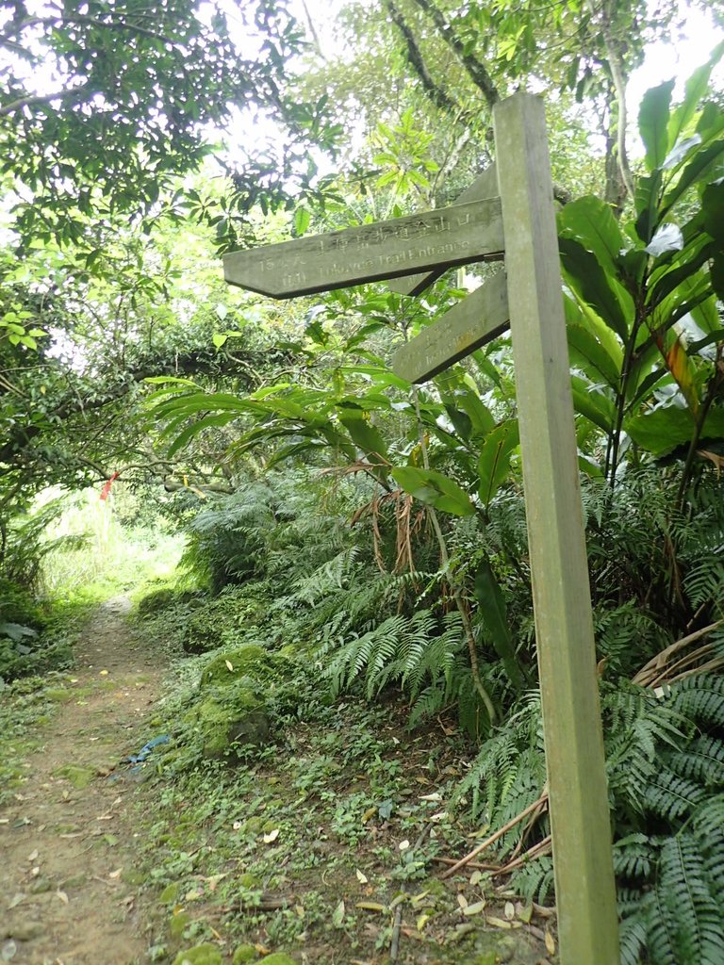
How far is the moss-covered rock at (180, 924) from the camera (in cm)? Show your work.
Opposite edges: (180, 911), (180, 937)
Physical span ≈ 8.5 cm
Span in pixels = 937 - 911 = 26 px
Focal length ≈ 600 px
Distance from the camera = focal length * physical span / span in pixels = 600 * 8.5 / 26 = 196.2 cm
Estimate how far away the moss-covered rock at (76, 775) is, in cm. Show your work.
Opposite edges: (56, 772), (93, 780)
Physical span ≈ 20.9 cm
Span in pixels = sqrt((93 - 56)^2 + (780 - 772)^2) = 38 px
Distance from the camera = focal length * physical span / span in pixels = 600 * 20.9 / 38 = 330.0 cm
